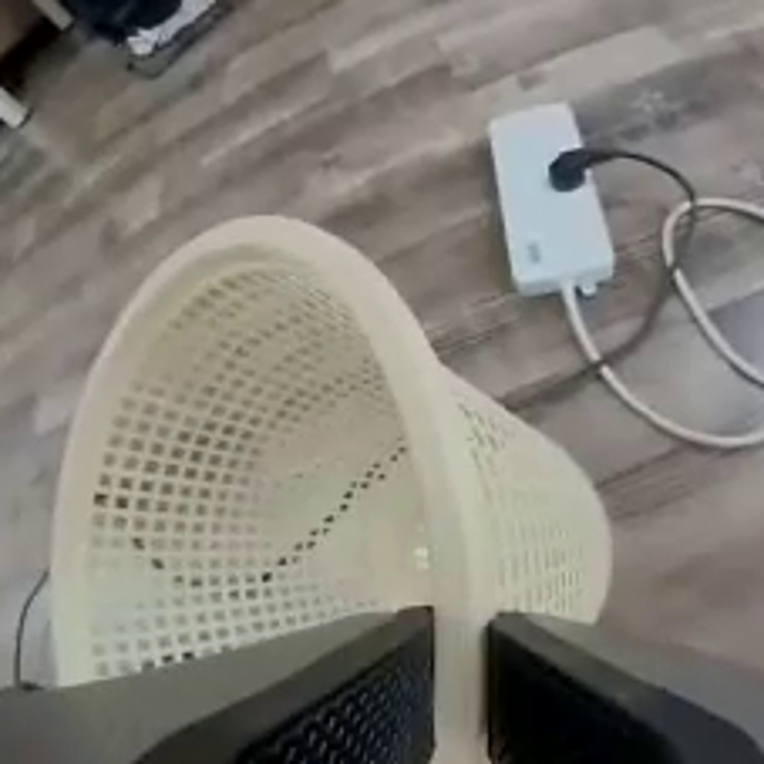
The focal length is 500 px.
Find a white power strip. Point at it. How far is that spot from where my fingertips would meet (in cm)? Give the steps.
Where the fingertips would meet: at (427, 595), depth ≈ 10.7 cm
White power strip: at (560, 240), depth ≈ 44.1 cm
Ahead = object depth - fingertip depth = 44.1 - 10.7 = 33.4 cm
Right of the fingertips ≈ 9.8 cm
Down from the fingertips ≈ -15.9 cm
Straight-line distance = √(ahead² + right² + down²) = √(33.4² + 9.8² + (-15.9)²) = 38.3 cm
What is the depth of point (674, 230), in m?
0.44
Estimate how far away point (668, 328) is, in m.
0.41
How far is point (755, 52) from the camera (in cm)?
49.7
